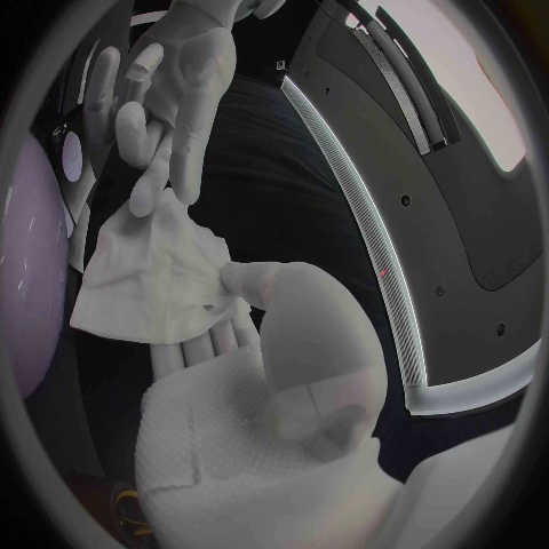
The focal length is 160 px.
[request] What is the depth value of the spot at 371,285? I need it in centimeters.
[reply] 112.9 cm
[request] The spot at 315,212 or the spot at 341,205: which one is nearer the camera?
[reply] The spot at 315,212
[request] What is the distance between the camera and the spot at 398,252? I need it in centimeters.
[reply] 105.2 cm
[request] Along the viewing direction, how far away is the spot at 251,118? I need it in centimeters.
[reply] 110.2 cm
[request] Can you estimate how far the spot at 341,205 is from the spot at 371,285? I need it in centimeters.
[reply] 61.5 cm
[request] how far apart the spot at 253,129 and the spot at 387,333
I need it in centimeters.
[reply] 175.8 cm
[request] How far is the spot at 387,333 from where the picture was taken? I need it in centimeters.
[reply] 108.3 cm
